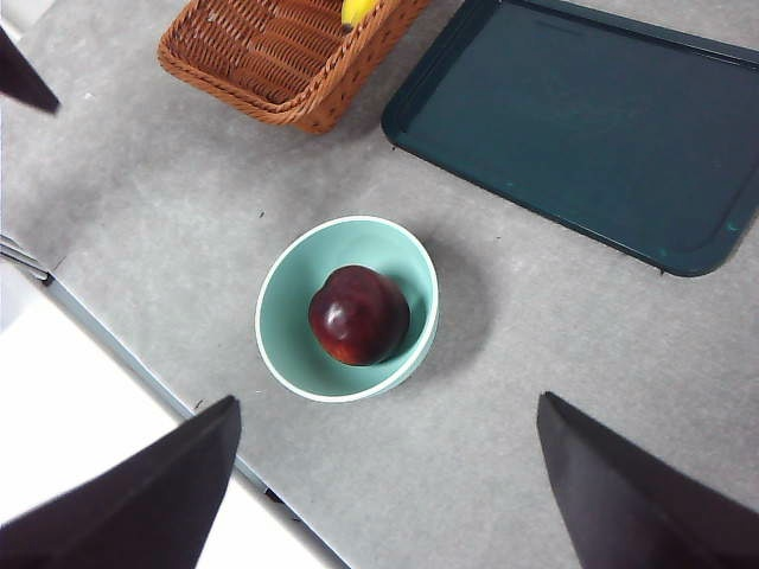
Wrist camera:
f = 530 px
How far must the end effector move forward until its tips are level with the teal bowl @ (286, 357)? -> Approximately 7.2 inches
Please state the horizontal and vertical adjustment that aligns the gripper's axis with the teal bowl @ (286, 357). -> Left: 2.5 inches; down: 3.4 inches
